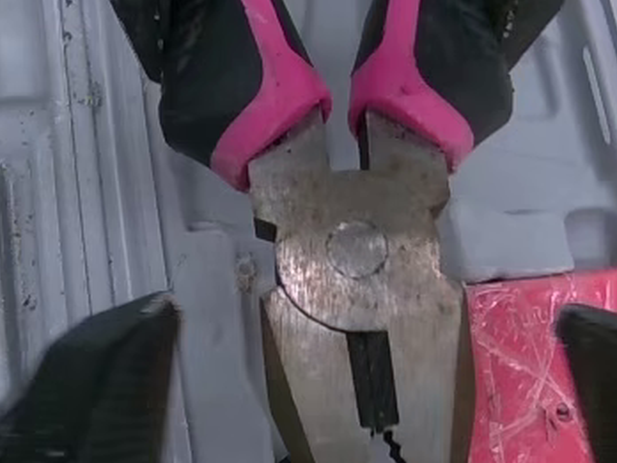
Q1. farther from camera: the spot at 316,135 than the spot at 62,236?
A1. no

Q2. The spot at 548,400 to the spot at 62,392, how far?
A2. about 0.105 m

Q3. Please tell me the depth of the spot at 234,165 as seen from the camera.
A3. about 0.090 m

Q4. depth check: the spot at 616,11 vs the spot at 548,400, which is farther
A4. the spot at 616,11

